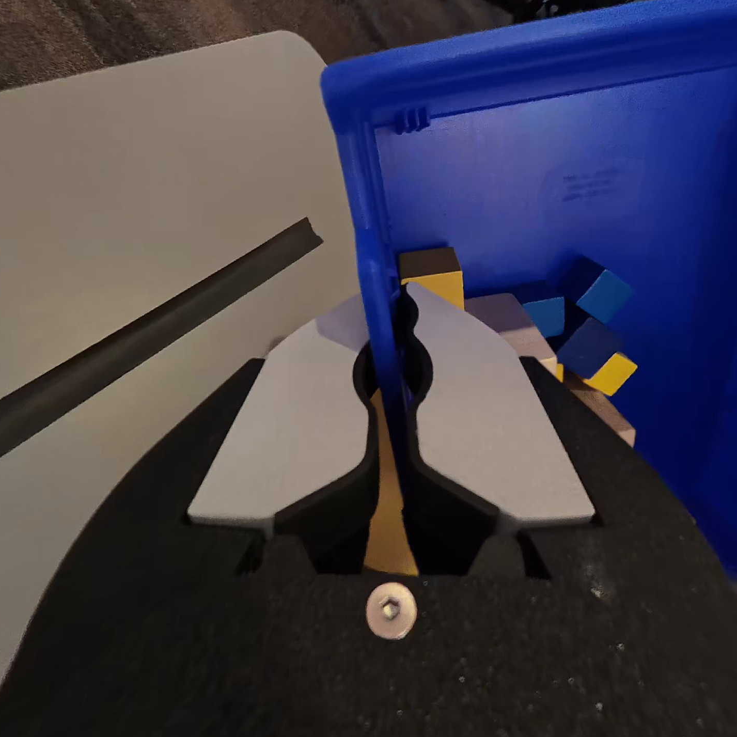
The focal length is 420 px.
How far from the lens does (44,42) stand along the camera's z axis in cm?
88.4

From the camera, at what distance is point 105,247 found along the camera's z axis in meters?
0.26

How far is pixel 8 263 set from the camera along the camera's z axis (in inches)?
9.40

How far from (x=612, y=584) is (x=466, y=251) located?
5.63 inches

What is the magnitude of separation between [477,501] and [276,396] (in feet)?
0.14

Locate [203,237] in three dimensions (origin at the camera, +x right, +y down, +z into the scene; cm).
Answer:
(-11.4, -9.4, 29.0)

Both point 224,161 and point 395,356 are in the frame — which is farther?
point 224,161

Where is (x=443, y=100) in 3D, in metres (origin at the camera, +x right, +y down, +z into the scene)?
(0.023, -0.080, 0.113)

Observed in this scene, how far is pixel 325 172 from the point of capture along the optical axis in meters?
0.35

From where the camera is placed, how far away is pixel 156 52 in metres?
0.99

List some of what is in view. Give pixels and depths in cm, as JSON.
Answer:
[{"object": "blue box", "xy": [653, 201], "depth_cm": 16.5}, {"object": "grey table", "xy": [90, 201], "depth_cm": 26.2}]

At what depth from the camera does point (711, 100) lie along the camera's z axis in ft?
0.47

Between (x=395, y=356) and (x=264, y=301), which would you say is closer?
(x=395, y=356)

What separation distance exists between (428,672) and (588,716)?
0.053 feet

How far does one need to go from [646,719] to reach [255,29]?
61.31 inches

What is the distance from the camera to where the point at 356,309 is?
113mm

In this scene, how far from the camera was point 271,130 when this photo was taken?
12.97 inches

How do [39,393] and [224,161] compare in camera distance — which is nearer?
[39,393]
